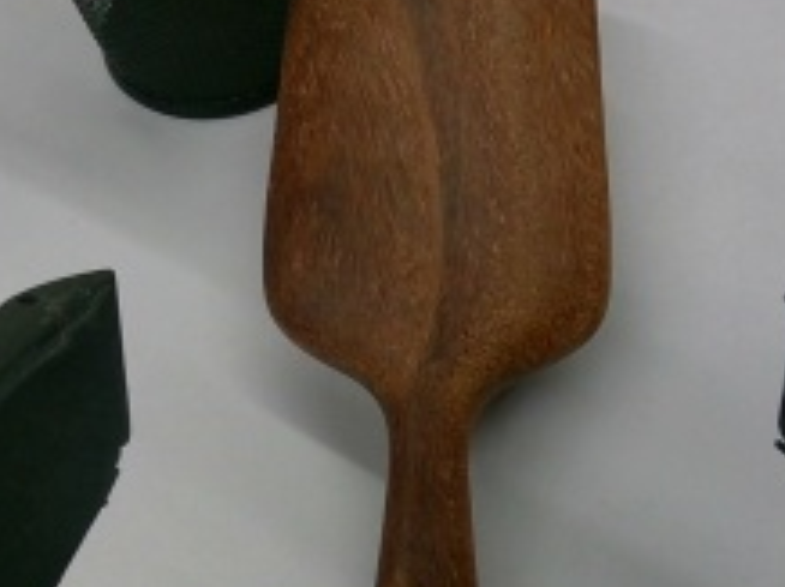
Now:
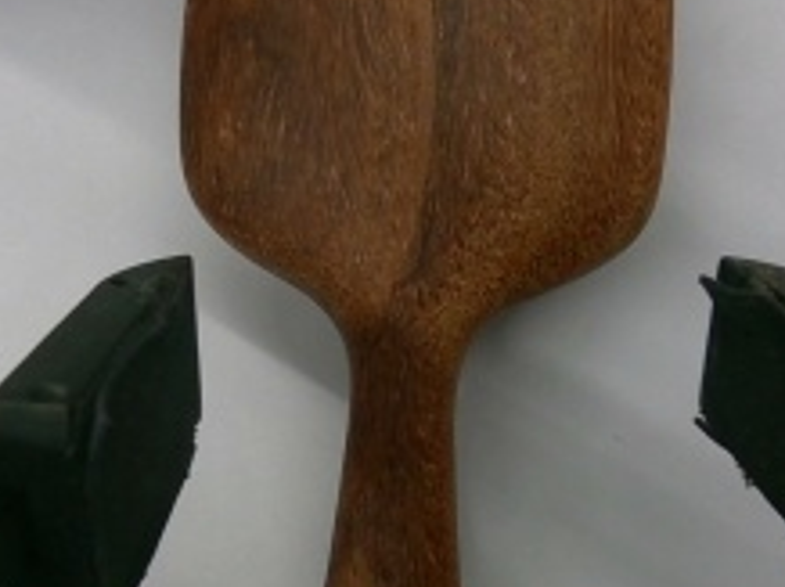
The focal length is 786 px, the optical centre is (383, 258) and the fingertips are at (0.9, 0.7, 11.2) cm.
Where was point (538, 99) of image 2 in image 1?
[514, 233]
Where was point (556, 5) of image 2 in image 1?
[523, 172]
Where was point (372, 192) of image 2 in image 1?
[402, 300]
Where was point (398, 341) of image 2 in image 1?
[424, 405]
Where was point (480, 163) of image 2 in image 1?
[477, 277]
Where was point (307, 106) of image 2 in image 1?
[355, 244]
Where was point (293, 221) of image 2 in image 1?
[346, 323]
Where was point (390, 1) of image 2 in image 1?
[410, 173]
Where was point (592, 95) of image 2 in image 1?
[553, 230]
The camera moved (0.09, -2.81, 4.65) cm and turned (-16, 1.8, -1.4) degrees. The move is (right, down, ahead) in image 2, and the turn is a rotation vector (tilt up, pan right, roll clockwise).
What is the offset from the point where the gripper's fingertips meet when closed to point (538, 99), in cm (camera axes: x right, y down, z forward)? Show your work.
In image 1: (514, 233)
Lens distortion: small
Corrected for the turn = (514, 233) rotated by (16, -1.8, 1.4) degrees = (498, 9)
Parallax in y = 9 - 99 = -90 px
Pixels from centre = 9 - 258 = -249 px
Depth = (focal length · move down - pixels from centre · move ahead) / parallax = (786 · (-2.81) - (-249) · 4.65) / (-90) = (-2208.66 - (-1157.85)) / (-90) = -1050.81 / (-90) = 11.7 cm
Right of the camera = (x - centre x) · depth / focal length = (538 - 383) · 11.7 / 786 = 2.3 cm
Down from the camera = (y - centre y) · depth / focal length = (99 - 258) · 11.7 / 786 = -2.4 cm
From the fingertips = (right, down, depth) - fingertips = (2.3, -2.4, 11.7) - (0.9, 0.7, 11.2) = (1.4, -3.1, 0.5) cm
Is that point where the fingertips would close? no
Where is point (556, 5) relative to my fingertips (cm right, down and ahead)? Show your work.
In image 1: (523, 172)
Lens distortion: small
Corrected for the turn = (523, 172) rotated by (16, -1.8, 1.4) degrees = (512, -59)
Parallax in y = -59 - 5 = -64 px
Pixels from centre = -59 - 258 = -317 px
Depth = (focal length · move down - pixels from centre · move ahead) / parallax = (786 · (-2.81) - (-317) · 4.65) / (-64) = (-2208.66 - (-1474.05)) / (-64) = -734.61 / (-64) = 11.5 cm
Right of the camera = (x - centre x) · depth / focal length = (556 - 383) · 11.5 / 786 = 2.5 cm
Down from the camera = (y - centre y) · depth / focal length = (5 - 258) · 11.5 / 786 = -3.7 cm
From the fingertips = (right, down, depth) - fingertips = (2.5, -3.7, 11.5) - (0.9, 0.7, 11.2) = (1.6, -4.4, 0.3) cm
Is that point where the fingertips would close? no
